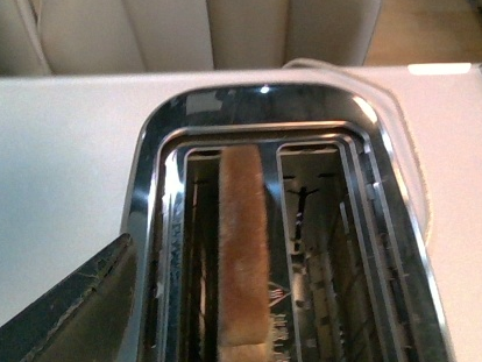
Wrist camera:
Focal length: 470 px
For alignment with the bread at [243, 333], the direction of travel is left.
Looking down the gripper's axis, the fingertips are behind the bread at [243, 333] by 4 centimetres.
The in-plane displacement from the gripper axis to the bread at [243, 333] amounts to 2 centimetres to the left and 8 centimetres down.
